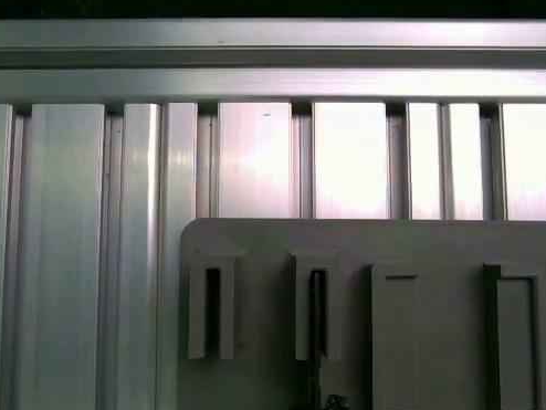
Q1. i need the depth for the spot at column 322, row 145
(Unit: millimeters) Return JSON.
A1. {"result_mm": 184}

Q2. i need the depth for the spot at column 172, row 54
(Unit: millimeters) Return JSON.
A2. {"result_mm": 187}

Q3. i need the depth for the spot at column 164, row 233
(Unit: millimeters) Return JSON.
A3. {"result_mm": 179}

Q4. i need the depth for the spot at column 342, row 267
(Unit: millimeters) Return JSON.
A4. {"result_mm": 172}

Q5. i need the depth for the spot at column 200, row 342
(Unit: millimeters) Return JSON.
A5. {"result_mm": 147}

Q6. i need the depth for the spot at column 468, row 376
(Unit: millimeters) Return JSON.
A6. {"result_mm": 169}

